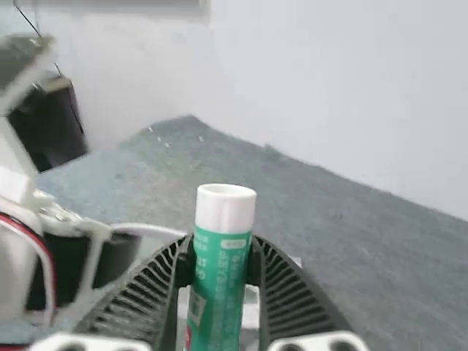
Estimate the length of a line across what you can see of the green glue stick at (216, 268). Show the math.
Real span ≈ 1.8 cm
Endpoints: (195, 266), (246, 271)
Span in the image = √((246 − 195)² + (271 − 266)²) = 51 px
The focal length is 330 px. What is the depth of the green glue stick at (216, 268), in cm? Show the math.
Distance = focal length × real span / span in the image = 330 × 1.8 / 51 = 11.6 cm
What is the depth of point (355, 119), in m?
0.496
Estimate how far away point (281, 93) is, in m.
0.566
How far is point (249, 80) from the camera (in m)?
0.600
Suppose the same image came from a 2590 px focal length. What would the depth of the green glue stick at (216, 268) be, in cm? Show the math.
Distance = focal length × real span / span in the image = 2590 × 1.8 / 51 = 91.4 cm
